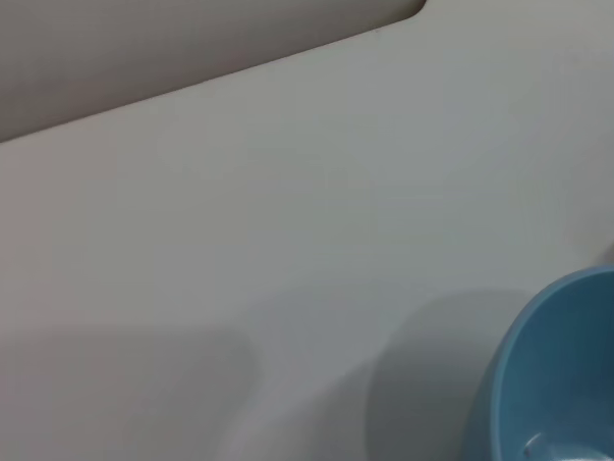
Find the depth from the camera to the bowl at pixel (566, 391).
9.5 in
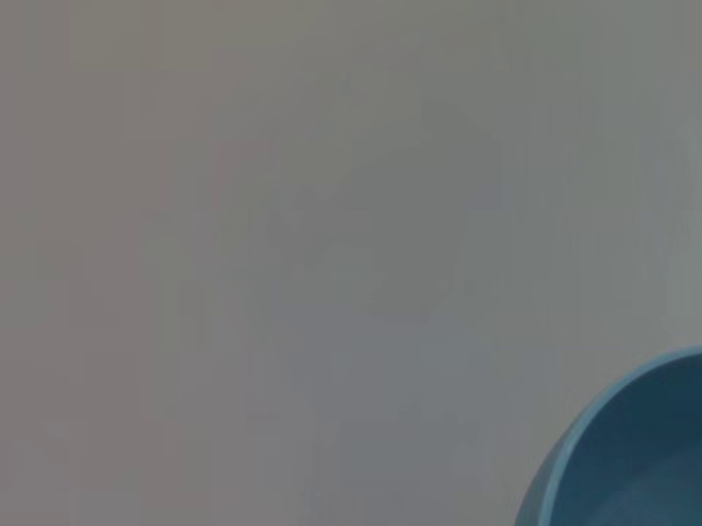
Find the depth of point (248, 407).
9.8 in
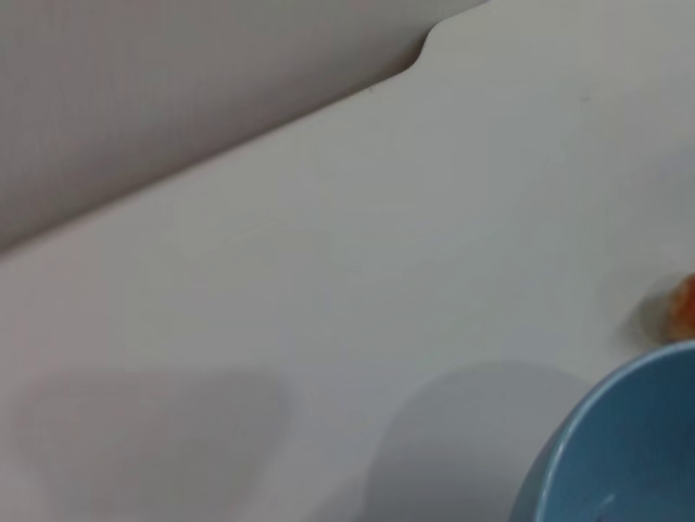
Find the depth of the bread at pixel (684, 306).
12.5 in
